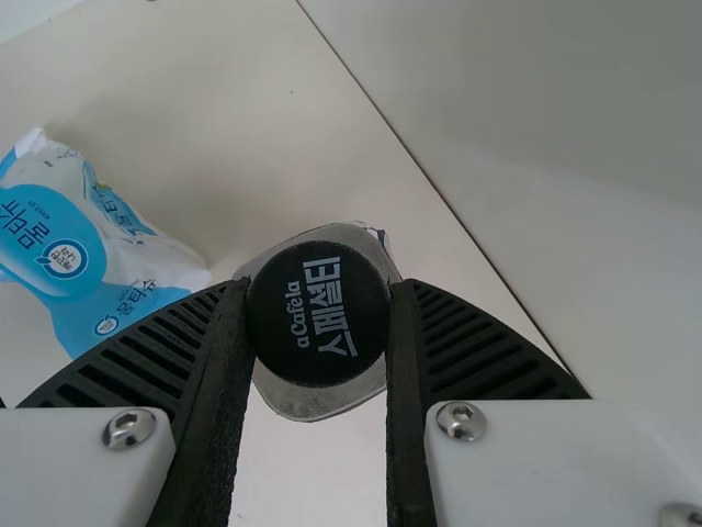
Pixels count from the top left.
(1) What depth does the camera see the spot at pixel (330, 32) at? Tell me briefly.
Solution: Approximately 29.6 cm.
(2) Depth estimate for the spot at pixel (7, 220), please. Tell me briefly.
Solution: About 21.3 cm.
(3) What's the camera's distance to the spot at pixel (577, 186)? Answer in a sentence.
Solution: The spot at pixel (577, 186) sits about 18.8 cm away.
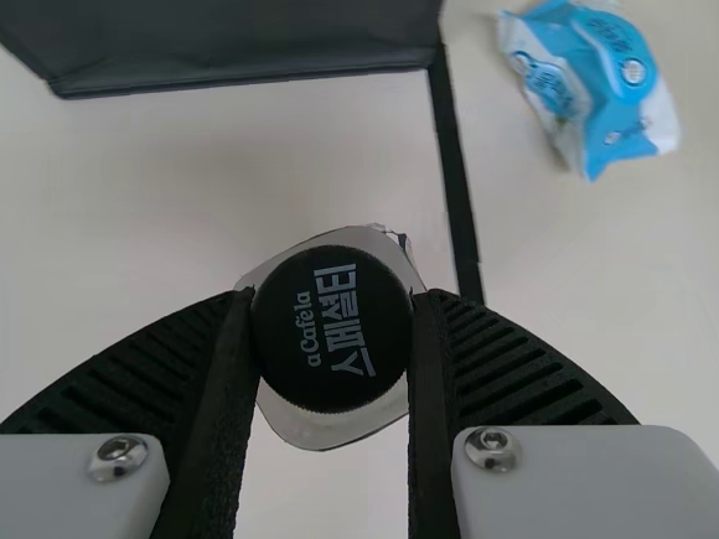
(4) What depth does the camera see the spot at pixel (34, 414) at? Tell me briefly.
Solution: Approximately 7.6 cm.
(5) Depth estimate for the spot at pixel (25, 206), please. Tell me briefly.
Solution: About 35.3 cm.
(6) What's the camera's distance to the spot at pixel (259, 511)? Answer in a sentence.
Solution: The spot at pixel (259, 511) sits about 30.9 cm away.
